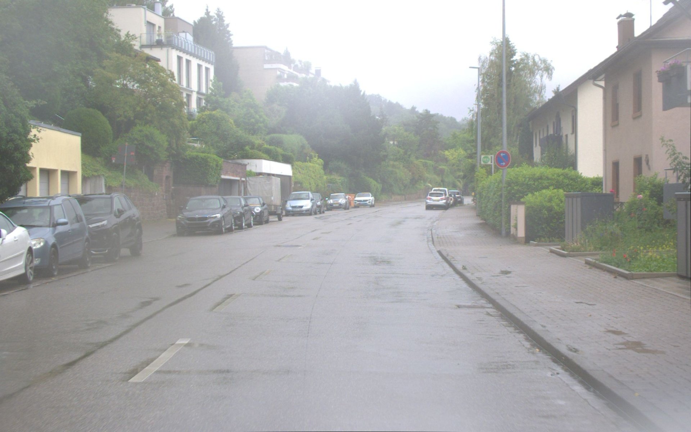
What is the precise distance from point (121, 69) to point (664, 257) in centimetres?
4490

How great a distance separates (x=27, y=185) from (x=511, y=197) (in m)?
15.8

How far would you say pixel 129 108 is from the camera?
61.5 metres

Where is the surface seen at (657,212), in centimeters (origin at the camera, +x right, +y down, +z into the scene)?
(781, 4, 3060)

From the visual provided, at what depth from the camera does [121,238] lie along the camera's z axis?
2897 centimetres

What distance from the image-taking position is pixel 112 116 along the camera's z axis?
5641 centimetres

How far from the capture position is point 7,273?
2004cm

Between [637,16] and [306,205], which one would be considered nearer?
[637,16]

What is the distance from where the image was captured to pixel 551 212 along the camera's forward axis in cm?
3712

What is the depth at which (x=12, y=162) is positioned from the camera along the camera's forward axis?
3371 cm

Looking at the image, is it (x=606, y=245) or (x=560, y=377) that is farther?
(x=606, y=245)

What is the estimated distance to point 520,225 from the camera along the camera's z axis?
40.1 metres

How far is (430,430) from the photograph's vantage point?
8.25 meters

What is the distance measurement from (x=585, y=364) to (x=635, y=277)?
32.1ft

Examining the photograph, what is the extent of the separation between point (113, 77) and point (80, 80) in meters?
2.21

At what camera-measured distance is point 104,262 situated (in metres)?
28.3

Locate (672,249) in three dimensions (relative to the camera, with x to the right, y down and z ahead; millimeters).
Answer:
(6270, 713, 23453)

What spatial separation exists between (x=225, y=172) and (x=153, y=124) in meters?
11.2

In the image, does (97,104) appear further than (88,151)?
Yes

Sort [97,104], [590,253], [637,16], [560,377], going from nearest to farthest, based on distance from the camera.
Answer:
1. [560,377]
2. [590,253]
3. [97,104]
4. [637,16]

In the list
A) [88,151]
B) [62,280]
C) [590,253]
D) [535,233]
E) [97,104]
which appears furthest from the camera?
[97,104]

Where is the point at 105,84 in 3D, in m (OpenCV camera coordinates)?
(-12.65, -6.69, 65.51)

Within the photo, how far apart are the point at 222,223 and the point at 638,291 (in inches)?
1178
